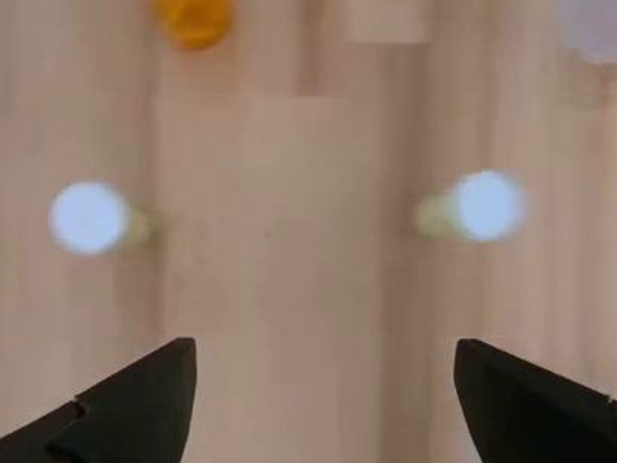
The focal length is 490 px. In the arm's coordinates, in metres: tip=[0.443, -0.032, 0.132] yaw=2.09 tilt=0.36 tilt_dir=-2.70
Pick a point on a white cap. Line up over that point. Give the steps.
White cap: pixel (89, 209)
Where the gripper would land: (300, 311)
Gap right in the image: about -0.081 m
Gap up in the image: about 0.043 m
Image right, in the arm's axes = (cos(yaw), sin(yaw)) = (cos(2.09), sin(2.09)) = (-0.496, 0.868)
Image up, in the arm's axes = (-sin(yaw), cos(yaw)) = (-0.868, -0.496)
Move = gap right * image right + gap up * image up = -0.081 * (-0.496, 0.868) + 0.043 * (-0.868, -0.496) = (0.003, -0.092) m
Goal = tip + move = (0.443, -0.032) + (0.003, -0.092) = (0.446, -0.124) m
Length of the move = sqrt(0.003^2 + (-0.092)^2) = 0.092 m
Lined up before moving (within 0.02 m)? 0.092 >= 0.02, so no
